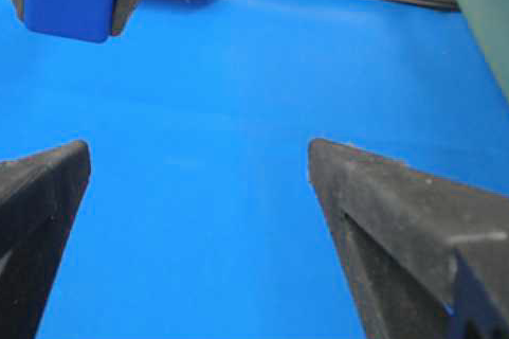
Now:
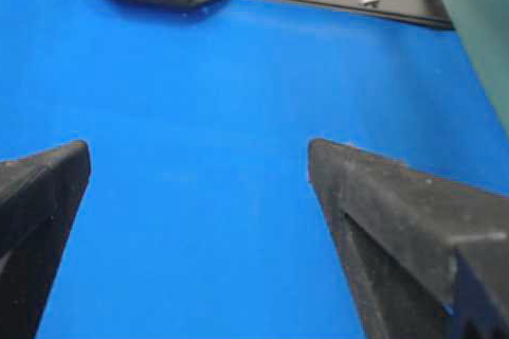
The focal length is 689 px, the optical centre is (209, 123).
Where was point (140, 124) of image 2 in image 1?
[144, 111]
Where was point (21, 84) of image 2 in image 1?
[25, 73]
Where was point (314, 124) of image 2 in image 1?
[320, 108]
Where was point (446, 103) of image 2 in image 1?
[452, 85]
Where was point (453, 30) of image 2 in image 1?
[459, 11]
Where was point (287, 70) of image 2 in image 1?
[292, 55]
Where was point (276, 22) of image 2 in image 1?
[280, 7]
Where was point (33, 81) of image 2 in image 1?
[36, 69]
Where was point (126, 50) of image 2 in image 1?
[129, 37]
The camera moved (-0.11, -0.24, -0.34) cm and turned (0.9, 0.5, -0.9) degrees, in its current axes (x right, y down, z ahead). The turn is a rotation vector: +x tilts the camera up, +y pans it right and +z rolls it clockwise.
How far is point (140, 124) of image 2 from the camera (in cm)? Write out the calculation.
Same point in image 1: (144, 111)
Lens distortion: small
Without the rotation = (144, 111) rotated by (-0.9, -0.5, 0.9) degrees = (138, 121)
Parallax in y = 121 − 124 = -3 px, too small to triangulate
Depth by eye ≈ 58.7 cm
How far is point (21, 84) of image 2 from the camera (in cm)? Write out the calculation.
Same point in image 1: (25, 73)
Lens distortion: small
Without the rotation = (25, 73) rotated by (-0.9, -0.5, 0.9) degrees = (19, 81)
Parallax in y = 81 − 84 = -3 px, too small to triangulate
Depth by eye ≈ 59.5 cm
